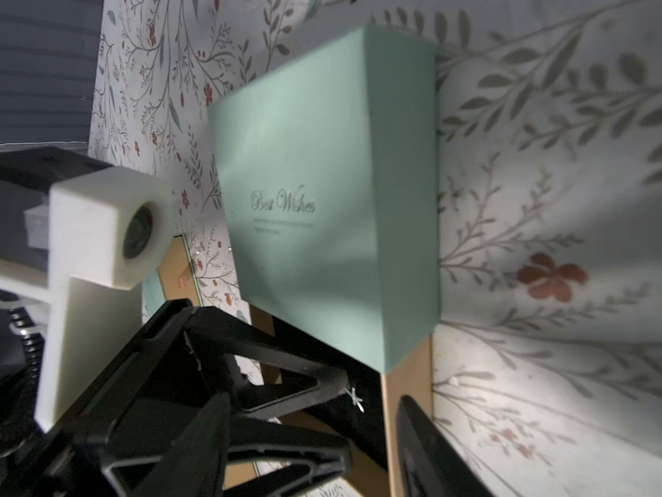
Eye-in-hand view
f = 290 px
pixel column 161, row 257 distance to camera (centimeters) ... 10.3
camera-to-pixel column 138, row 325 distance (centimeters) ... 12.6
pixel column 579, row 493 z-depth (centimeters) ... 9.7
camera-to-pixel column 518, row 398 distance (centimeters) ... 10.3
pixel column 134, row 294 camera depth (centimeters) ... 11.4
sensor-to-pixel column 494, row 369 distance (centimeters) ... 10.7
